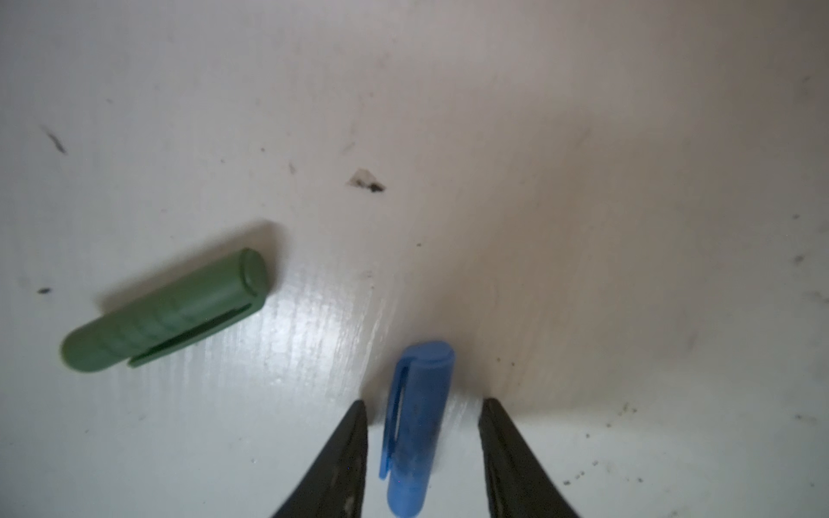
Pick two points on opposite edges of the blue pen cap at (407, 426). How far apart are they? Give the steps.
Actual span: about 1.7 cm
Edge pixels: (385, 422), (438, 433)
Span in the image = sqrt((438 - 385)^2 + (433 - 422)^2) = 54 px
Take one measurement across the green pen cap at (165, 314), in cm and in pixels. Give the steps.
Actual span: about 1.8 cm
Edge pixels: (154, 291), (182, 348)
Span in the image = sqrt((182 - 154)^2 + (348 - 291)^2) = 64 px
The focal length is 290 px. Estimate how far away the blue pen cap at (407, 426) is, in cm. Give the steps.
Depth = focal length * actual span / span in the image = 290 * 1.7 / 54 = 9.1 cm
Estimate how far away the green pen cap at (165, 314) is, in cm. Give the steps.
Depth = focal length * actual span / span in the image = 290 * 1.8 / 64 = 8.2 cm
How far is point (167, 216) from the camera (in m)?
0.078
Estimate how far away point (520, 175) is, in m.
0.077
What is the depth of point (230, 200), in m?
0.077
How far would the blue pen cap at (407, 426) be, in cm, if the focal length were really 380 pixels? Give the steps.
Depth = focal length * actual span / span in the image = 380 * 1.7 / 54 = 12.0 cm
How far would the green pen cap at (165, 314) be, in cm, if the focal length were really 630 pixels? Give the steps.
Depth = focal length * actual span / span in the image = 630 * 1.8 / 64 = 17.7 cm
